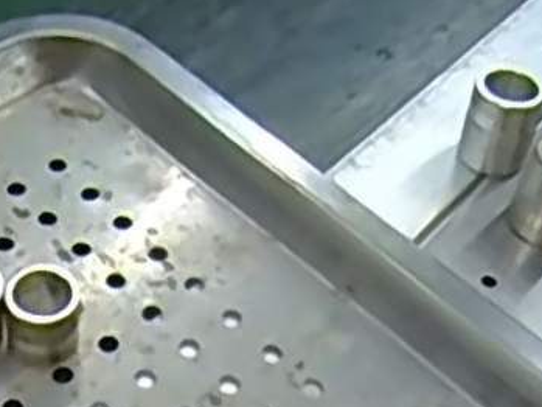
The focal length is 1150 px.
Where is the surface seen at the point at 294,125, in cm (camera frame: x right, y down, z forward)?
(0.8, -2.8, 40.5)

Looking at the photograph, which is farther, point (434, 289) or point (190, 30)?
point (190, 30)

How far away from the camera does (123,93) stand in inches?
15.00

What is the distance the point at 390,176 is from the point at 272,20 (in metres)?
0.097

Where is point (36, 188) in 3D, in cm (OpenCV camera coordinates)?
(-7.4, -0.5, 35.6)

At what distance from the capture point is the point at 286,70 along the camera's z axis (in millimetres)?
431

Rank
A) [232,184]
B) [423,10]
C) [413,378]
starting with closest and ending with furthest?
[413,378] < [232,184] < [423,10]

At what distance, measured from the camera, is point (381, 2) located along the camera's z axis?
0.467 m

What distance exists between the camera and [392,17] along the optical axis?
461mm

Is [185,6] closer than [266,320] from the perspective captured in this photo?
No

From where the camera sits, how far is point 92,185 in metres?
0.360

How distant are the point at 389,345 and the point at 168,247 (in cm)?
7.2

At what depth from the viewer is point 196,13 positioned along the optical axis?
0.447 m

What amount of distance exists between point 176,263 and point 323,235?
45mm

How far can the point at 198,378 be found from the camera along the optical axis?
317mm

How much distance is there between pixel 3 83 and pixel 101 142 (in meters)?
0.039

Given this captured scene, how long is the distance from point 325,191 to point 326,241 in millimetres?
15

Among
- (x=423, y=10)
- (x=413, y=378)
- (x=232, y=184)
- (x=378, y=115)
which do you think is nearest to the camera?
(x=413, y=378)

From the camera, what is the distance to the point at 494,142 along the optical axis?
388 millimetres

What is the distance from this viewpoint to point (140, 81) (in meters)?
0.378

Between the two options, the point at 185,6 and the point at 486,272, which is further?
the point at 185,6

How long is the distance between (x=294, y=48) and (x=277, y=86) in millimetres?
25

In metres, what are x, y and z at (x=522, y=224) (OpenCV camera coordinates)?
(0.080, 0.007, 0.374)
